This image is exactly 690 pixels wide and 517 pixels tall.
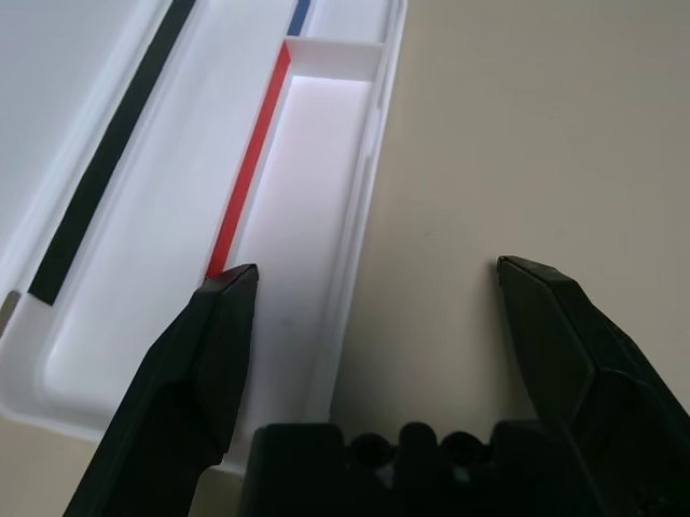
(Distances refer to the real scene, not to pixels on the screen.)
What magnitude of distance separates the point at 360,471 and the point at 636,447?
0.155 feet

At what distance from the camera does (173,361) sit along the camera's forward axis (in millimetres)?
79

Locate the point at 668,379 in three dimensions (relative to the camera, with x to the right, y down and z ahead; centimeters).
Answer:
(8.4, 3.1, 11.0)

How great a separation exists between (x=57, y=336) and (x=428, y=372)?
0.356 feet

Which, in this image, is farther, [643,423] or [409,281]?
[409,281]

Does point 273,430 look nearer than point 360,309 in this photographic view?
Yes

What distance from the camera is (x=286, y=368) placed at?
121 millimetres

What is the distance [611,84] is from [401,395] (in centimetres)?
13.0

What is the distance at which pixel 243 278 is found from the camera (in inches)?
4.36

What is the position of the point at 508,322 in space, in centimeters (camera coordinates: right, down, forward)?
(4.5, 1.7, 11.7)

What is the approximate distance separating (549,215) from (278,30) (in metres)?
0.120

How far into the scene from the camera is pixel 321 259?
0.421 feet

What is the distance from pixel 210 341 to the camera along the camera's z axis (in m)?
0.086

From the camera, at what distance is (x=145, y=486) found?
67mm

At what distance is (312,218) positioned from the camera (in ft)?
0.442

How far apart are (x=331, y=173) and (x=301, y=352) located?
0.058 metres

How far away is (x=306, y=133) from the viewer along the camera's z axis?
146 mm

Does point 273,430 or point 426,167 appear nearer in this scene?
point 273,430

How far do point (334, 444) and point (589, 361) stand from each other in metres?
0.048

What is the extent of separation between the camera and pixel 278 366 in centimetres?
12.1

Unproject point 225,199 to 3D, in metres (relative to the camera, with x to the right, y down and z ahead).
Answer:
(-0.037, -0.019, 0.131)

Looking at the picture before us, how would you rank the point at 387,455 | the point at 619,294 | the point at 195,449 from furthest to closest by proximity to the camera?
1. the point at 619,294
2. the point at 195,449
3. the point at 387,455

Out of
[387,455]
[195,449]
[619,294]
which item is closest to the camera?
[387,455]
